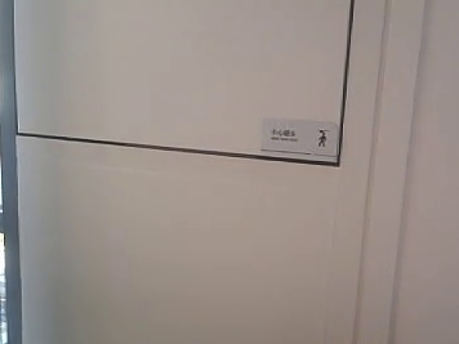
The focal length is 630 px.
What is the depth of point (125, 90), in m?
1.343
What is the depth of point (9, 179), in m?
1.534
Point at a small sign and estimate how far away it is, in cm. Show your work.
Position in the image: (292, 137)
Opposite edges: (262, 134), (338, 143)
Size in the image = sqrt((338 - 262)**2 + (143 - 134)**2) = 77 px
True size ~ 15.1 cm
Depth = focal length * true size / size in the image = 630 * 15.1 / 77 = 123.5 cm
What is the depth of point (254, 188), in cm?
124.3
